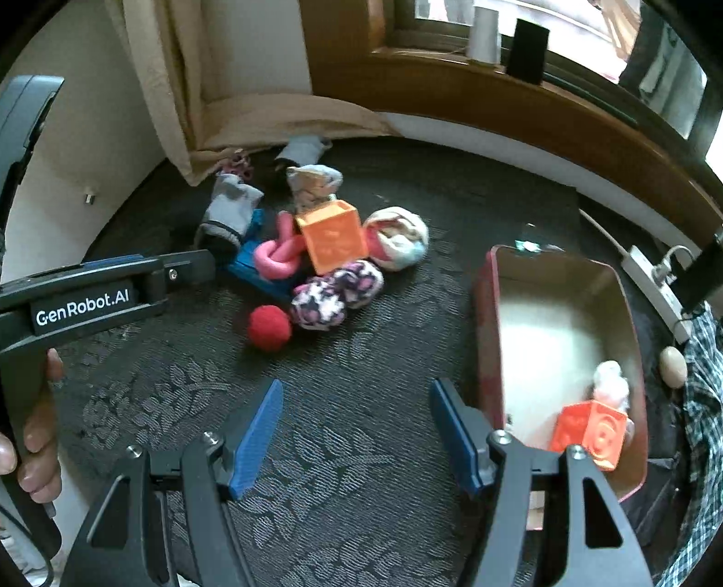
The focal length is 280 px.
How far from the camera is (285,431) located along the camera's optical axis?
0.22 metres

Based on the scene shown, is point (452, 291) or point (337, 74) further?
point (337, 74)

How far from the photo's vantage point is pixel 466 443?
7.3 cm

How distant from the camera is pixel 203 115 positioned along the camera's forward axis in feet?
1.26

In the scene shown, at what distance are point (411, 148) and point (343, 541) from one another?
52.5cm

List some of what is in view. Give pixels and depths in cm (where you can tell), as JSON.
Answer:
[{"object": "white power strip", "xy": [651, 287]}, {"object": "spotted sock ball", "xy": [335, 294], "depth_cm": 24.9}, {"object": "pale soft toy", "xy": [610, 383]}, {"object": "wooden egg", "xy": [672, 367]}, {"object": "red box", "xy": [484, 326], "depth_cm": 23.1}, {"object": "red ball", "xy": [268, 327], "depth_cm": 23.3}]

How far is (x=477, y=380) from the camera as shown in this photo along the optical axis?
23.1 centimetres

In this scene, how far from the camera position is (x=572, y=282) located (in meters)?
0.26

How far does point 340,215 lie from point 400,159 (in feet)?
0.73

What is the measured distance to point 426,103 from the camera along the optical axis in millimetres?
376

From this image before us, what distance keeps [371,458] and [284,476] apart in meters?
0.08

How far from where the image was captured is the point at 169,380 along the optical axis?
0.24 m

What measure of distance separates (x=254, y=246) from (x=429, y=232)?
204 mm

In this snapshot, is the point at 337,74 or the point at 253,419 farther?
the point at 337,74

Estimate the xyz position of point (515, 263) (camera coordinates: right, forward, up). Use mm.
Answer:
(156, 254, 32)

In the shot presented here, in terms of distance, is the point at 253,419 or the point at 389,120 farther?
the point at 389,120

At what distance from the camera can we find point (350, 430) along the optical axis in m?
0.22

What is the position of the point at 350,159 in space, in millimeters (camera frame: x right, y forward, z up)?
(-16, 409, 212)
